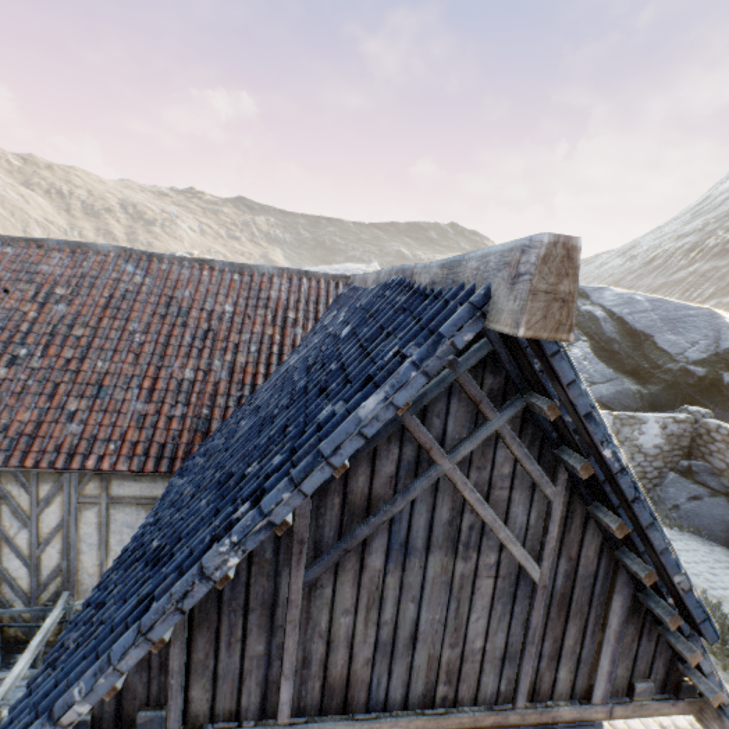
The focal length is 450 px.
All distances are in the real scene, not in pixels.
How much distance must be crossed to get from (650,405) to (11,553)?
1854cm

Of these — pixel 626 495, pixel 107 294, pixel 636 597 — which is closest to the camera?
pixel 626 495

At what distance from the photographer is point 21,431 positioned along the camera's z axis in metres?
6.52

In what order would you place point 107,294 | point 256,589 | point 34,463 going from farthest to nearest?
point 107,294 > point 34,463 > point 256,589

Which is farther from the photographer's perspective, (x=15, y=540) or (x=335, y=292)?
(x=335, y=292)

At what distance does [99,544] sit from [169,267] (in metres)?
4.88

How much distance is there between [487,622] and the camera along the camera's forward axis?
2.96m

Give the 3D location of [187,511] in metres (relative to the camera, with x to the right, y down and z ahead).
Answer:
(-1.40, 1.17, 3.66)

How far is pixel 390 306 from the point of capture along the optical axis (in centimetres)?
356

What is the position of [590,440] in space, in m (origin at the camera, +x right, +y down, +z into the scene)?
(1.24, 0.41, 2.37)

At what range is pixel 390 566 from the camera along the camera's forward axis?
2.79 meters

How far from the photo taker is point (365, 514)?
2706 millimetres

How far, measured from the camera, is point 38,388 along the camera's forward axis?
6.91 meters

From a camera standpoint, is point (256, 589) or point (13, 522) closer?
point (256, 589)

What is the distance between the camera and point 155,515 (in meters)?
4.82

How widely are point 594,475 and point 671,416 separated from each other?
13841 millimetres

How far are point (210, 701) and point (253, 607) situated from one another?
2.19ft

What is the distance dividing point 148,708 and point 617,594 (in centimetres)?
306

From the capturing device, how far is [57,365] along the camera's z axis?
7118 millimetres

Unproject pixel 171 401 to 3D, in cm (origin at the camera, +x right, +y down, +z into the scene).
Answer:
(-299, 56, 713)

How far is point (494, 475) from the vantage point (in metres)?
2.77

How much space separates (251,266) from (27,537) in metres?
5.58
